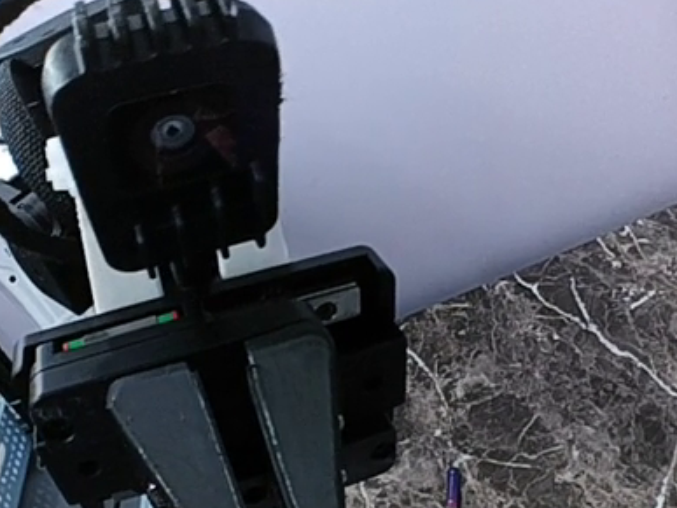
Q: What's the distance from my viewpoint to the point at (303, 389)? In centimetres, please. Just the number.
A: 12.2
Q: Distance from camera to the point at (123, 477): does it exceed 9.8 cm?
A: Yes
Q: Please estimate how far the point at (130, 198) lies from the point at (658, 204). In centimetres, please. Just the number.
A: 81.8
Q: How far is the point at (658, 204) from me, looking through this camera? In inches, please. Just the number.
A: 29.8
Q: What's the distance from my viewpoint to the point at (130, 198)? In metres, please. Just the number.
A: 0.101
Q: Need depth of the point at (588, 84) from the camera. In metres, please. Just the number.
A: 0.661
